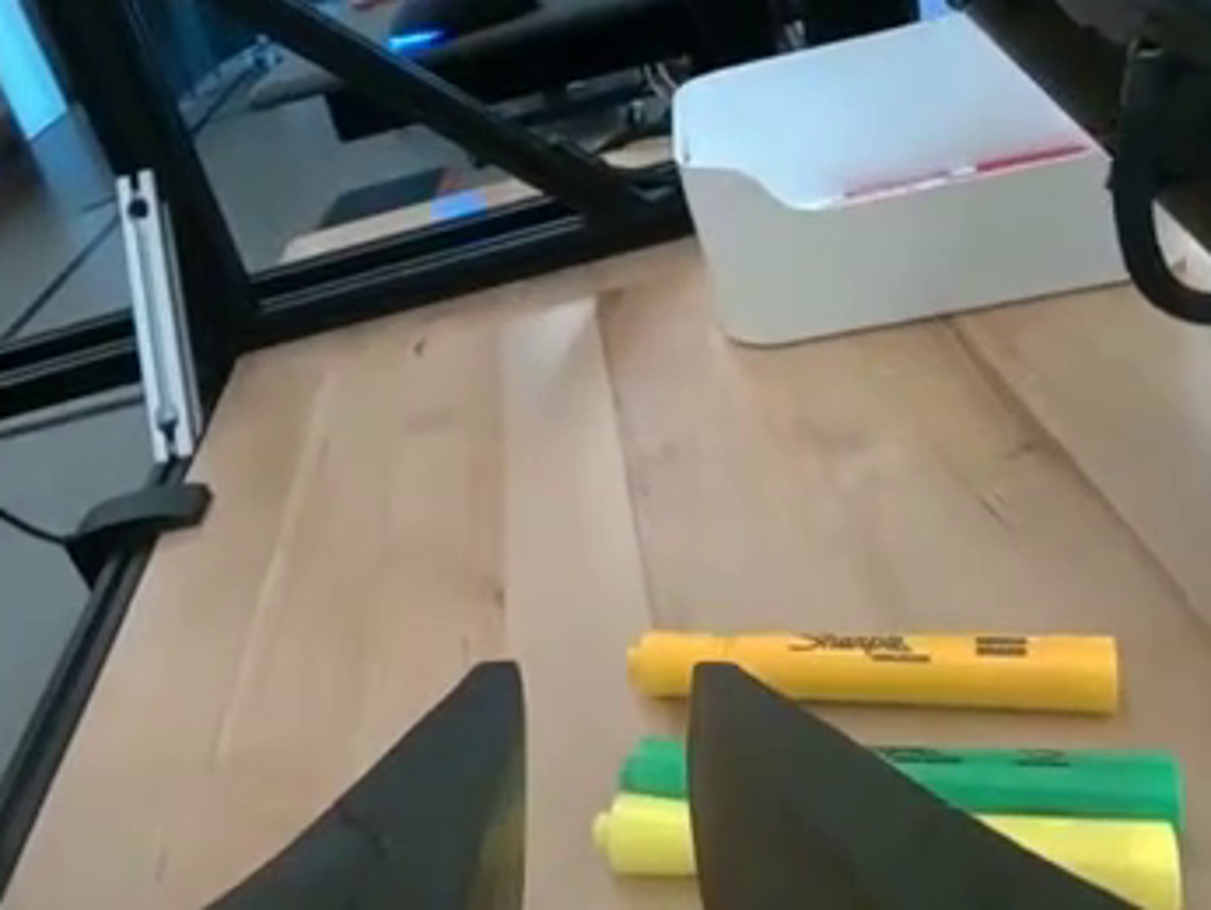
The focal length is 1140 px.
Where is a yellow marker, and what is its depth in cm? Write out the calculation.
Location: (953, 670)
Endpoints: (628, 655), (1114, 675)
Size in the image = √((1114 - 628)² + (675 - 655)²) = 486 px
Actual size ≈ 11.9 cm
Distance = focal length × actual size / size in the image = 1140 × 11.9 / 486 = 27.9 cm
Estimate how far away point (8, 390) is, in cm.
64.3
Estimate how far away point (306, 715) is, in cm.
35.2
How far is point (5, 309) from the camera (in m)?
3.650
